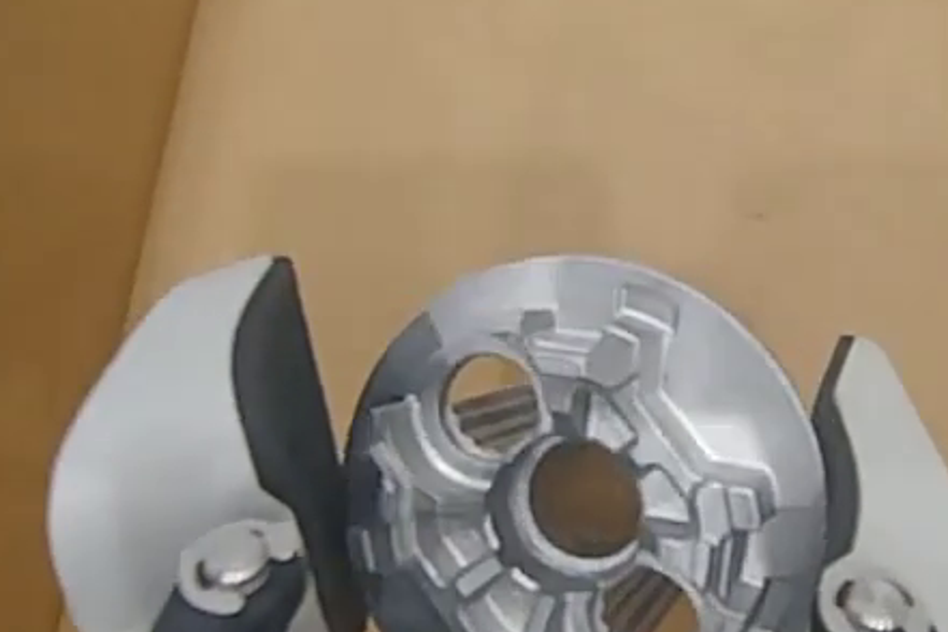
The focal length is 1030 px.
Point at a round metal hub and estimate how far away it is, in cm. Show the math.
Location: (568, 562)
Edge pixels: (355, 508), (824, 508)
Apparent size = 824 - 355 = 469 px
Real size ≈ 5.4 cm
Distance = focal length * real size / apparent size = 1030 * 5.4 / 469 = 11.9 cm
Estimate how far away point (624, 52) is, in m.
0.199
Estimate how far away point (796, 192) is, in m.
0.192
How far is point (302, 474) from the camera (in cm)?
11.4
